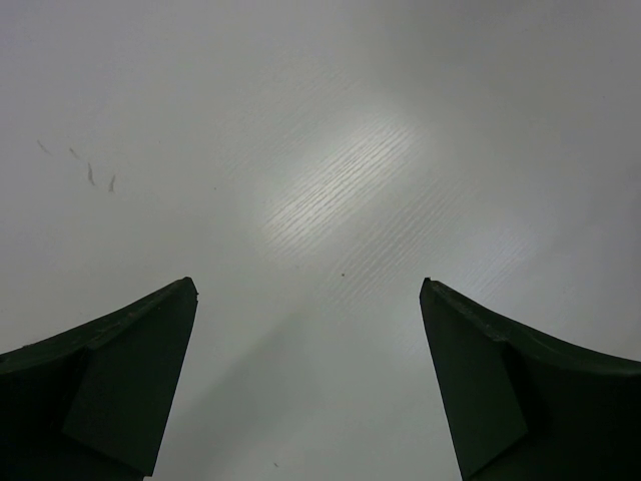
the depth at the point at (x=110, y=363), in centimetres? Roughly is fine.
9 centimetres
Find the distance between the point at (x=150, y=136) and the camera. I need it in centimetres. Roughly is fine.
31 centimetres
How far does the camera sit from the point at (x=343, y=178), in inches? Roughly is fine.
14 inches
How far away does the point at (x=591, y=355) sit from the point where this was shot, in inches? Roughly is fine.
3 inches
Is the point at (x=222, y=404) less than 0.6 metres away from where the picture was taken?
Yes
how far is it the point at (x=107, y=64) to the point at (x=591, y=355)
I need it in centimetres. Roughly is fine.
37 centimetres
